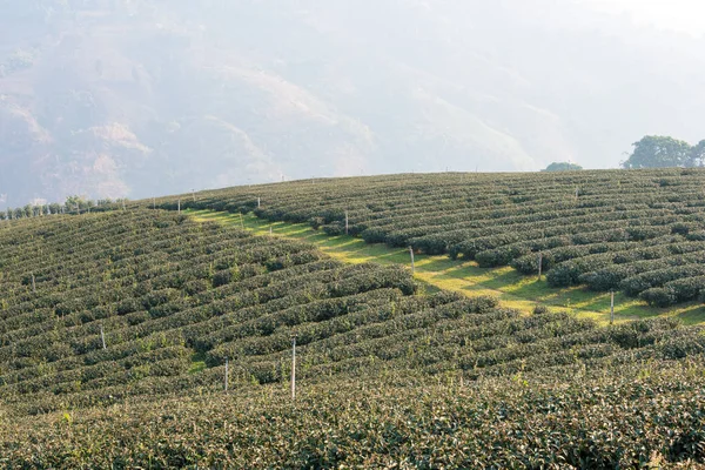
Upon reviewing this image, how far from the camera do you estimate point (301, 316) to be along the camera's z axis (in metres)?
25.2

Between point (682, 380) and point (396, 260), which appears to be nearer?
point (682, 380)

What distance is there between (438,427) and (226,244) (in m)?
26.0

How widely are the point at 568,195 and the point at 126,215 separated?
3293 centimetres

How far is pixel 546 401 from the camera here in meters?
12.5

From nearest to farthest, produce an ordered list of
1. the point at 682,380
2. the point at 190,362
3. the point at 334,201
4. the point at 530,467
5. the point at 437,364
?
the point at 530,467
the point at 682,380
the point at 437,364
the point at 190,362
the point at 334,201

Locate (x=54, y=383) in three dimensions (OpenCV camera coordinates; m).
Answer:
(-11.35, 5.66, 23.28)

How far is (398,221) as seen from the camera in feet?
124

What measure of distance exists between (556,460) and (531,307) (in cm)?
1540

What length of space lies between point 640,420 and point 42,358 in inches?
926

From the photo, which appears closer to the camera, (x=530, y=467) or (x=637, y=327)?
(x=530, y=467)

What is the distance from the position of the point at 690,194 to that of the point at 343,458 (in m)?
35.1

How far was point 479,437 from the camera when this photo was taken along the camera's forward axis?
11.1 m

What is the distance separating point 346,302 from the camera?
1016 inches

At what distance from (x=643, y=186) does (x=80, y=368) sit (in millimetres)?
37455

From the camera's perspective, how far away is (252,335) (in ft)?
80.6

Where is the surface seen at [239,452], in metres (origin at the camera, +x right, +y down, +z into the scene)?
(-2.22, 4.26, 11.95)

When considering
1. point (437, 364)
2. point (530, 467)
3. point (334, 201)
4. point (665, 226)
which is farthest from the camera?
point (334, 201)

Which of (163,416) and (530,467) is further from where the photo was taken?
(163,416)

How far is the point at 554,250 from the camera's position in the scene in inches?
1145

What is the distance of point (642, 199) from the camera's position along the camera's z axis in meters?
38.0

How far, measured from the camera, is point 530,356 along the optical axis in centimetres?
1898

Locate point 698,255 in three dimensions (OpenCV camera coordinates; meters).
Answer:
(14.94, 0.89, 26.38)
